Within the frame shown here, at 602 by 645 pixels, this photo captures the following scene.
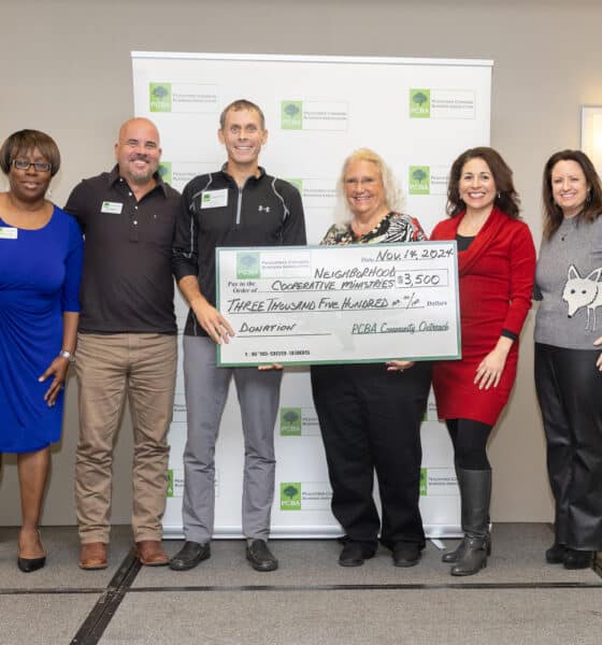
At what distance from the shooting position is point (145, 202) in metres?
2.90

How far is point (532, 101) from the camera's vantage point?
372 cm

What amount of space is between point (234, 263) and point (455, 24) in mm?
1873

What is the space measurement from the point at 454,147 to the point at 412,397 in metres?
1.20

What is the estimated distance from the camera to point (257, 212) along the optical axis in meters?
2.85

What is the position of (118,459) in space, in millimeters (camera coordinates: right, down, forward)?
(-929, 699, 3717)

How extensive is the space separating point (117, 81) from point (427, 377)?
6.99 ft

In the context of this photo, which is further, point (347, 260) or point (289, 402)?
point (289, 402)

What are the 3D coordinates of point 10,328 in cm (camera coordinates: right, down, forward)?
(-112, 2, 280)

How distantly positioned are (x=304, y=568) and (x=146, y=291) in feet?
4.19

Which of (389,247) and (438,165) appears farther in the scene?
(438,165)

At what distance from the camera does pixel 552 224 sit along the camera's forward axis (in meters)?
2.91

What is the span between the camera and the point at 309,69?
3250 mm

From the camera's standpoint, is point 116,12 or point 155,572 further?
point 116,12

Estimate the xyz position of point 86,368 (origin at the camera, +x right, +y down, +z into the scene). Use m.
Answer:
(-0.84, 0.18, 2.86)

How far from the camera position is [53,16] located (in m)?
3.60

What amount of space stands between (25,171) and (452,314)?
171cm

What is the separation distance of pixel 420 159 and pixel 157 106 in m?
1.20

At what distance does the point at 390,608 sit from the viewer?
2.53m

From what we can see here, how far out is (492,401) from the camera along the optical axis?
2787mm

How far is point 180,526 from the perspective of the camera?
3307 millimetres
